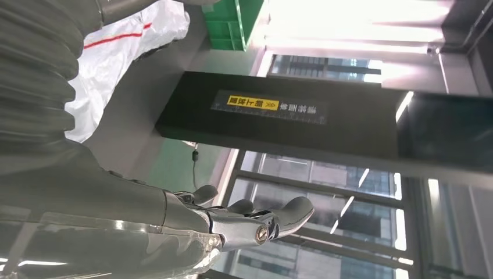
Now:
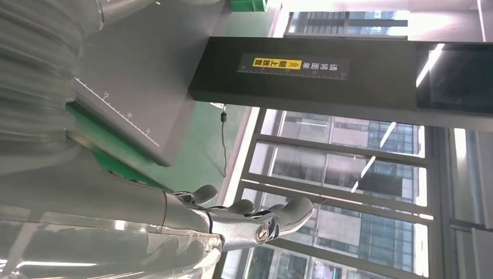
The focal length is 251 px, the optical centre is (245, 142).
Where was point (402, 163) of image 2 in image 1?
[379, 204]
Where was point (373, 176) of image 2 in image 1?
[352, 216]
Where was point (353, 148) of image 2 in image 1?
[332, 187]
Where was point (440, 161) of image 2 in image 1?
[416, 203]
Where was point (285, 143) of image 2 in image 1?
[265, 180]
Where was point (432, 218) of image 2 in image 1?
[411, 262]
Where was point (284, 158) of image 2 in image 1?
[265, 194]
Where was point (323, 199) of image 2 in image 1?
[303, 240]
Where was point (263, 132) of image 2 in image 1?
[243, 168]
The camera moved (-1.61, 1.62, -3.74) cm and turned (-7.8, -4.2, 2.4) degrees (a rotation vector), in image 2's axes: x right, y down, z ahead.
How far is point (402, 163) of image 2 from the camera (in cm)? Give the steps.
In image 1: (379, 204)
Lens distortion: small
Without the rotation = (379, 204) rotated by (7.8, 4.2, -2.4) degrees = (402, 164)
Shift in y = 164 - 163 = 1 px, too small to triangulate
Estimated depth ≈ 236.8 cm
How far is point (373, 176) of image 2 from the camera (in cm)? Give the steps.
In image 1: (352, 216)
Lens distortion: small
Without the rotation = (352, 216) rotated by (7.8, 4.2, -2.4) degrees = (373, 177)
Shift in y = 177 - 176 = 1 px, too small to triangulate
Estimated depth ≈ 239.2 cm
